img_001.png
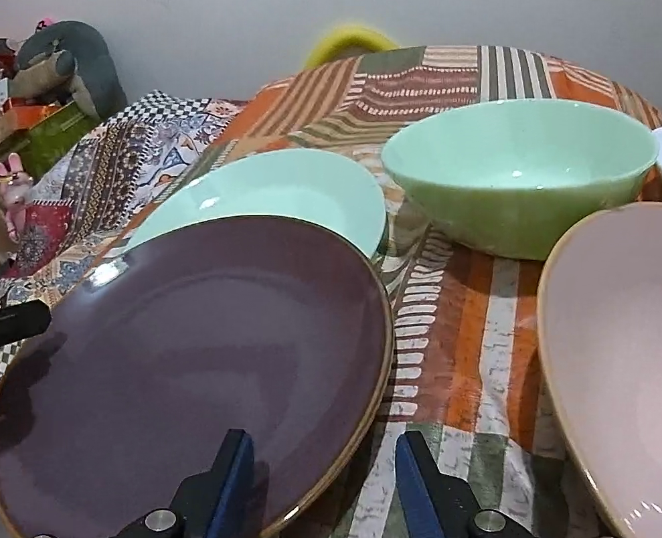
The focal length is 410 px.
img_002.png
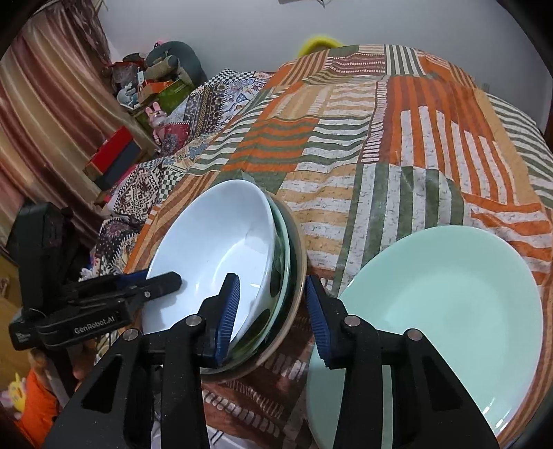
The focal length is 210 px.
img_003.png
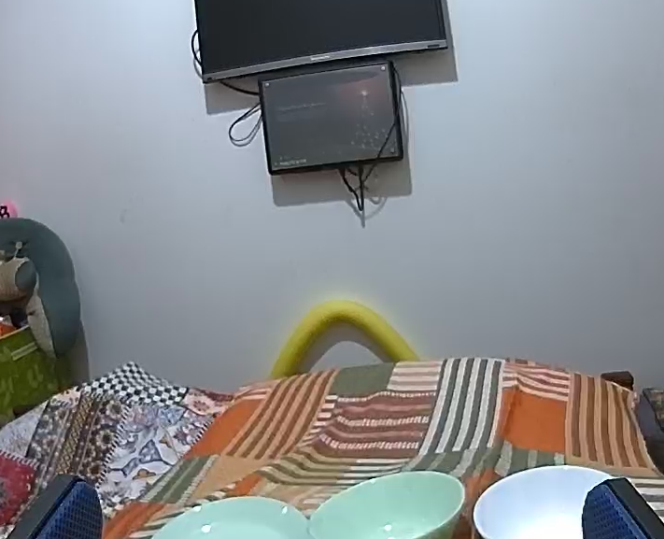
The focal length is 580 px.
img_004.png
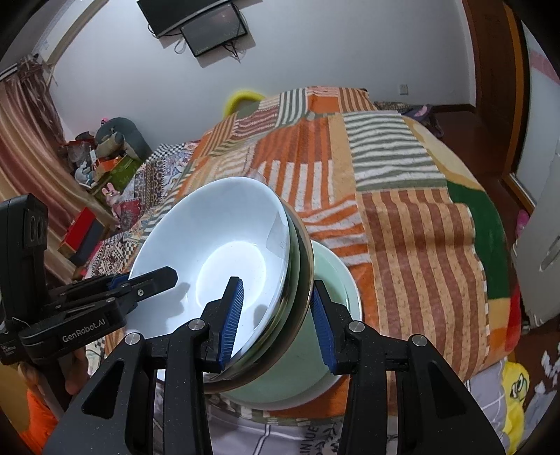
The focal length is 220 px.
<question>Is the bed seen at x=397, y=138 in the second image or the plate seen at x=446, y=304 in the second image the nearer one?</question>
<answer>plate</answer>
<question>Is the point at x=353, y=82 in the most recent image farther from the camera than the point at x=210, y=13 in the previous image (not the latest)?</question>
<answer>nope</answer>
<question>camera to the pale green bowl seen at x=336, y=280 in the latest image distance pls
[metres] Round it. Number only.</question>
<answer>0.20</answer>
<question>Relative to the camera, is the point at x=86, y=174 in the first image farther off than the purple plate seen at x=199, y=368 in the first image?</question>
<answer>yep</answer>
